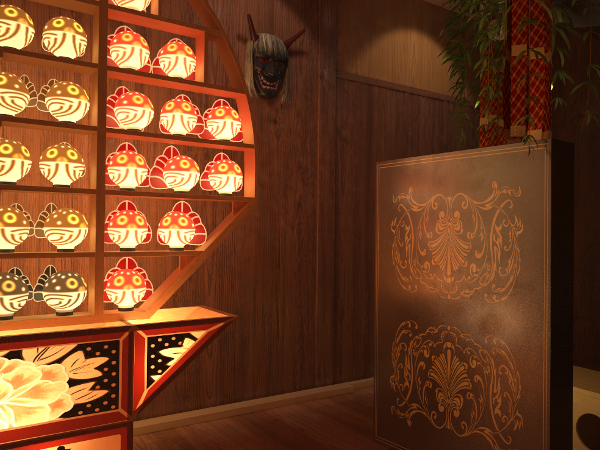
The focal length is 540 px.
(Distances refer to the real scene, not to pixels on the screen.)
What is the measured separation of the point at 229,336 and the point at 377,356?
0.93 metres

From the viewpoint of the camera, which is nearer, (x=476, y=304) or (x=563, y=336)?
(x=563, y=336)

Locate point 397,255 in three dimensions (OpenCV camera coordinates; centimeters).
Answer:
(40, 13, 219)

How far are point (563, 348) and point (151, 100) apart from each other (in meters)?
2.10

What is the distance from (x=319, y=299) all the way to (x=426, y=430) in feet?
4.02

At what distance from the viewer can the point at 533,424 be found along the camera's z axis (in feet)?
5.55

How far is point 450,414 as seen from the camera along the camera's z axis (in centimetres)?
196

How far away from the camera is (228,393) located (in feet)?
9.43

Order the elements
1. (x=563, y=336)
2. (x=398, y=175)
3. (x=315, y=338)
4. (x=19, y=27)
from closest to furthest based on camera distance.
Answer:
(x=563, y=336) → (x=19, y=27) → (x=398, y=175) → (x=315, y=338)

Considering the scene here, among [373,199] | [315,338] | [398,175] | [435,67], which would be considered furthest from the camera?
[435,67]

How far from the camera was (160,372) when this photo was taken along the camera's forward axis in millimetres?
1922

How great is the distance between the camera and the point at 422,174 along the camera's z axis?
6.86ft

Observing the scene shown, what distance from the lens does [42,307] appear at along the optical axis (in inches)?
95.3

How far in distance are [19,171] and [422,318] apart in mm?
1514

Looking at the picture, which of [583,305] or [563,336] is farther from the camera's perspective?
[583,305]

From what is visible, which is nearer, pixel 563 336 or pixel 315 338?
pixel 563 336

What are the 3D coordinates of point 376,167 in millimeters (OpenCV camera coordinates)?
(329, -248, 2301)

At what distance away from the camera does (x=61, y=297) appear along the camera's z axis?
6.14 ft

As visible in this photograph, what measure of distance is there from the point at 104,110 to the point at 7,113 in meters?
0.30

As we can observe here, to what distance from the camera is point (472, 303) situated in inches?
74.4

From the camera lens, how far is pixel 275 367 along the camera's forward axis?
302 cm

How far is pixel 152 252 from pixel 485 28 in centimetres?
193

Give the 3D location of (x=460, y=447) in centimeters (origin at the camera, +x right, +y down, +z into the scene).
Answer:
(58, 81, 192)
